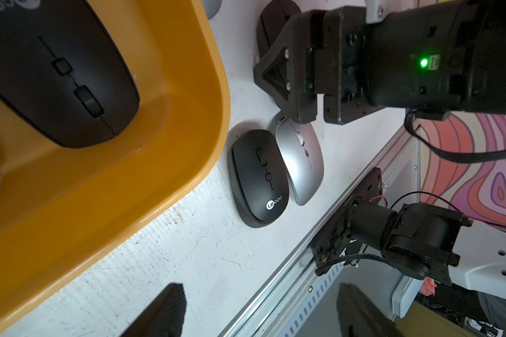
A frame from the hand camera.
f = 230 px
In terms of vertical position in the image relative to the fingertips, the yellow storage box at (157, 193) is further up.
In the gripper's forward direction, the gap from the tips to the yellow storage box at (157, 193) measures 4.6 centimetres.
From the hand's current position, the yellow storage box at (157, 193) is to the left.
